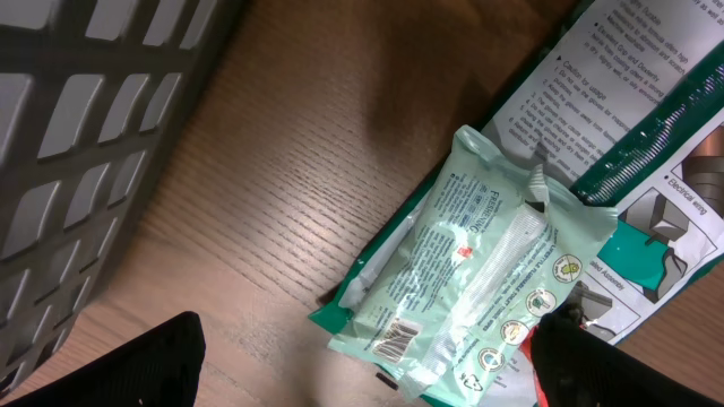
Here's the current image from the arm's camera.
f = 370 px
| end effector to the pale green wipes packet axial (mm) | 65 |
| the pale green wipes packet sideways correction (mm; count right as positive) | 53 |
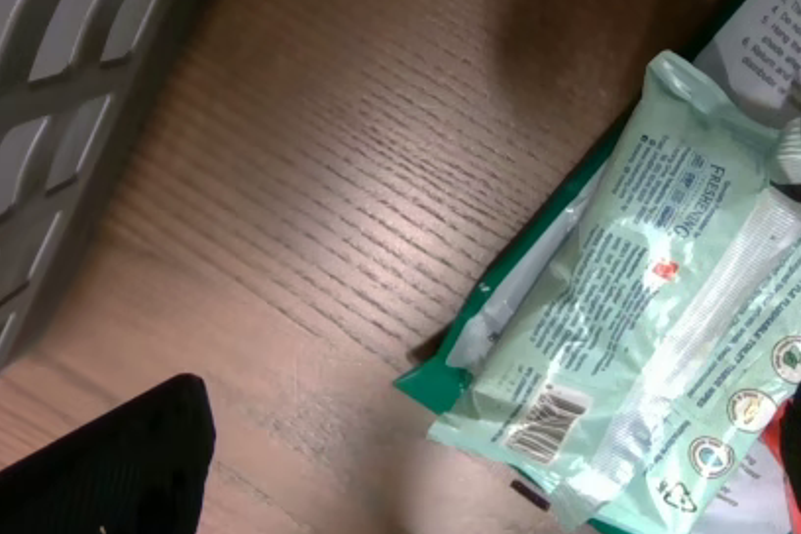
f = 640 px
| end effector to the pale green packet axial (mm) | 65 |
| the pale green packet sideways correction (mm; use signs: + is right) | 53 |
